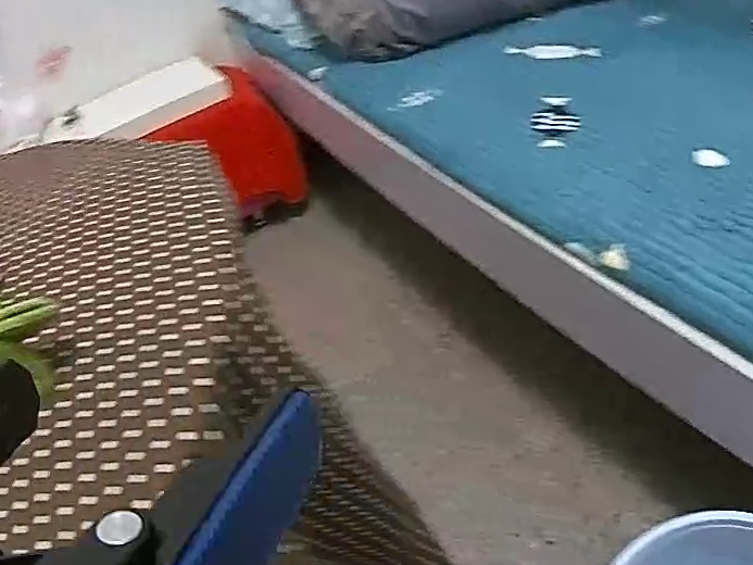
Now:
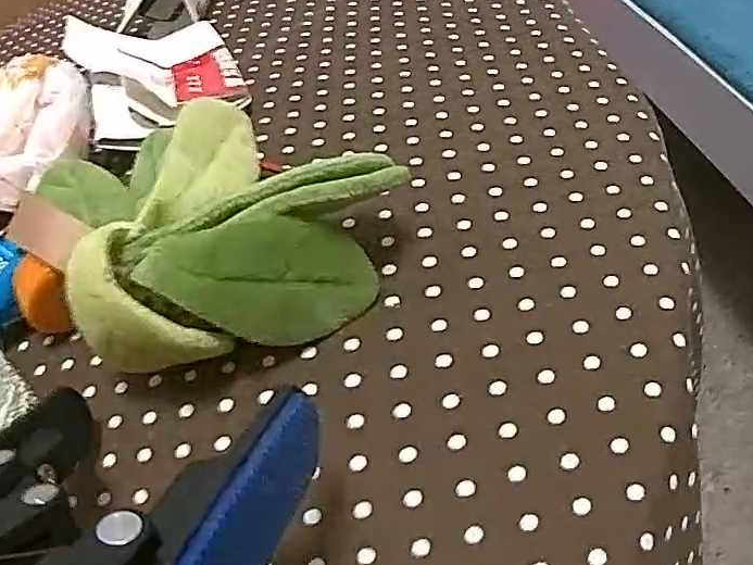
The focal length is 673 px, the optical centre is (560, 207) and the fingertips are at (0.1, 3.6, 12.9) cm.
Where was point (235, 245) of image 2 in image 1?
out of view
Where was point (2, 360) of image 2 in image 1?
out of view
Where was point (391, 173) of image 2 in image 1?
[48, 309]
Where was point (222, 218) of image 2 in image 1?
out of view
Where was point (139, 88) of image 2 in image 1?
out of view
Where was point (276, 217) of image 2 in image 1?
out of view
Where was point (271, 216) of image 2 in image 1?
out of view
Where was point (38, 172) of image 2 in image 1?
out of view
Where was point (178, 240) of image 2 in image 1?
out of view
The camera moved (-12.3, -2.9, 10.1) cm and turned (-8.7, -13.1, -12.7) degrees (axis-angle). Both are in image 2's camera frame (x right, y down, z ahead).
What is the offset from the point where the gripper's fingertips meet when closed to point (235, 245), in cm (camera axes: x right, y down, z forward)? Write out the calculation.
Match in image 1: out of view, so can't triangulate
Depth by eye: about 14.9 cm
Right of the camera: about -7.9 cm
Down from the camera: about 0.9 cm
Offset = (right, down, depth) - fingertips = (-7.9, 0.9, 14.9) - (0.1, 3.6, 12.9) = (-8.0, -2.7, 2.0) cm
Between the fingers? no
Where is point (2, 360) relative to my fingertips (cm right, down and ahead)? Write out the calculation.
Match in image 1: out of view, so can't triangulate
Depth by eye: about 14.9 cm
Right of the camera: about -17.2 cm
Down from the camera: about 4.7 cm
Offset = (right, down, depth) - fingertips = (-17.2, 4.7, 14.9) - (0.1, 3.6, 12.9) = (-17.3, 1.1, 2.0) cm
Between the fingers? no
